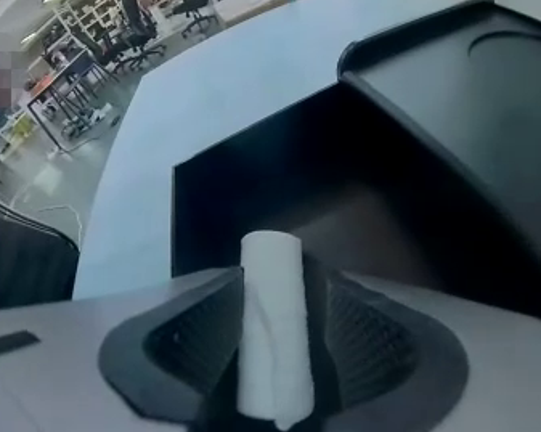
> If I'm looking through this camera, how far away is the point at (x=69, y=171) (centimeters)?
240.1 cm, roughly.
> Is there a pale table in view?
yes
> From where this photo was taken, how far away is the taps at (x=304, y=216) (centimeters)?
I can't find the taps in this picture.
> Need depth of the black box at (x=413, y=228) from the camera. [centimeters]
13.5 cm or so.
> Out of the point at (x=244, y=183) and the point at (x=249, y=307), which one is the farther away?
That would be the point at (x=244, y=183).
